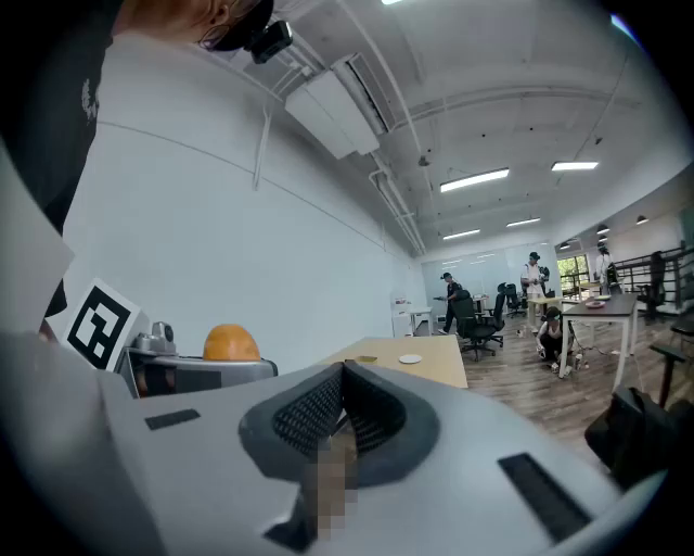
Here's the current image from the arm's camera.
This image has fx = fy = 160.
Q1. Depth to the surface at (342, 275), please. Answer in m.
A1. 1.632 metres.

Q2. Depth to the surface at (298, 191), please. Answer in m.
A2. 1.250 metres.

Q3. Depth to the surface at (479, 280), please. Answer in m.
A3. 4.485 metres.

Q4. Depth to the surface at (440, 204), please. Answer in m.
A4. 4.065 metres.

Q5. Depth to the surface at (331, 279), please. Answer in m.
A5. 1.467 metres.

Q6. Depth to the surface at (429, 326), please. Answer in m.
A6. 3.504 metres.

